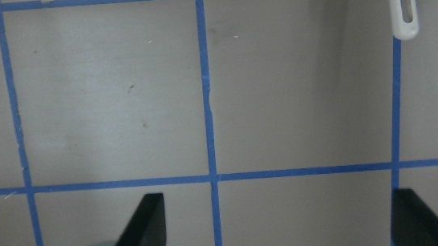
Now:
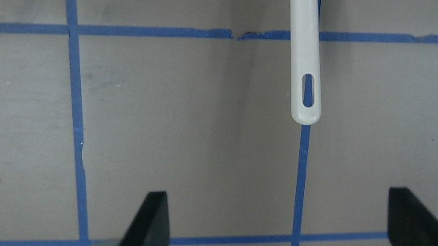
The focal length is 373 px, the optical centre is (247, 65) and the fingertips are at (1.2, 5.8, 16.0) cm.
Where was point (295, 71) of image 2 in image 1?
out of view
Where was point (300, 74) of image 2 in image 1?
out of view
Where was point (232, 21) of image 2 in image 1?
out of view
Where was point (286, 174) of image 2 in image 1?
[382, 104]
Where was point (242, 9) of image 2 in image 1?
out of view
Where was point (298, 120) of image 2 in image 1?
[400, 36]
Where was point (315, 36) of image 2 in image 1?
out of view
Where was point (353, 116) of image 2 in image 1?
out of view
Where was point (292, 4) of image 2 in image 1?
out of view
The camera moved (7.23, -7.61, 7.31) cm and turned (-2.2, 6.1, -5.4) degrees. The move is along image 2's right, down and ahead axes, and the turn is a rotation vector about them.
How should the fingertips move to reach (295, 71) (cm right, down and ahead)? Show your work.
Match in image 1: out of view, so can't triangulate
Estimated depth ≈ 30.8 cm
Right of the camera = (x − centre x) × depth / focal length = (295 − 247) × 30.8 / 373 = 4.0 cm
Down from the camera = (y − centre y) × depth / focal length = (71 − 65) × 30.8 / 373 = 0.5 cm
From the fingertips = (right, down, depth) − fingertips = (4.0, 0.5, 30.8) − (1.2, 5.8, 16.0) = (2.8, -5.3, 14.8) cm
Is that point where the fingertips would close? no
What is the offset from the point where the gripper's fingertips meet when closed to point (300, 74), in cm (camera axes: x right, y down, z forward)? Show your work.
Match in image 1: out of view, so can't triangulate
Estimated depth ≈ 30.7 cm
Right of the camera = (x − centre x) × depth / focal length = (300 − 247) × 30.7 / 373 = 4.4 cm
Down from the camera = (y − centre y) × depth / focal length = (74 − 65) × 30.7 / 373 = 0.7 cm
From the fingertips = (right, down, depth) − fingertips = (4.4, 0.7, 30.7) − (1.2, 5.8, 16.0) = (3.2, -5.1, 14.7) cm
Is that point where the fingertips would close? no
